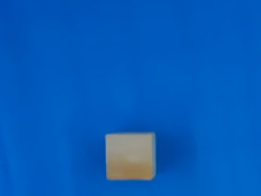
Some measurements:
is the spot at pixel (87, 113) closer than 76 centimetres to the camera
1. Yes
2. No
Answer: 1
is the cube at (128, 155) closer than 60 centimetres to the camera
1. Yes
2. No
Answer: 1
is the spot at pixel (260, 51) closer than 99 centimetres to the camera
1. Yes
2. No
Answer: 1
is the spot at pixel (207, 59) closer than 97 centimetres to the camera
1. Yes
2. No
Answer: 1
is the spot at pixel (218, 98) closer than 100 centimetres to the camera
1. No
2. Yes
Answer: 2
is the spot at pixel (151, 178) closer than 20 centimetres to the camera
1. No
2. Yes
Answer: 1
